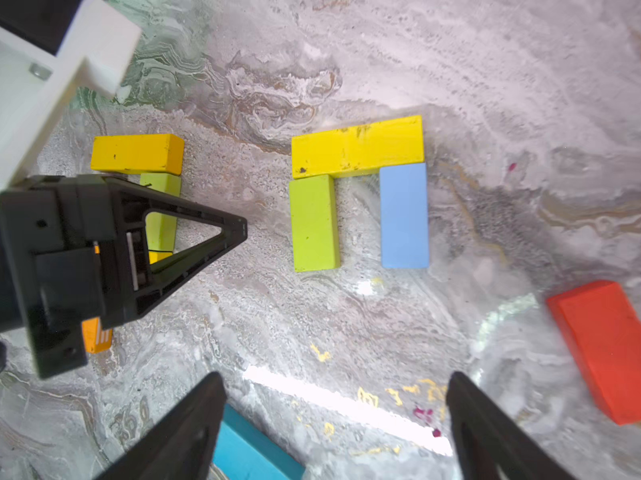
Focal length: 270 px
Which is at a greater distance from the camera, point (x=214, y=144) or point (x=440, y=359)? Comparing point (x=214, y=144) with point (x=440, y=359), the object at greater depth is point (x=214, y=144).
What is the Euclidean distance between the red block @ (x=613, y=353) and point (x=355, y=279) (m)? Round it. The actual distance between the red block @ (x=613, y=353) and point (x=355, y=279) is close to 0.14 m.
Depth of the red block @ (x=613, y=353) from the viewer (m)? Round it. The camera is separated from the red block @ (x=613, y=353) by 0.13 m.
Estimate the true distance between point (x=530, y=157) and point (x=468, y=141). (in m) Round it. From point (x=530, y=157) to point (x=468, y=141) it is 0.04 m.
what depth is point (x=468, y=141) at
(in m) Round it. From the lens, point (x=468, y=141) is about 0.17 m away.
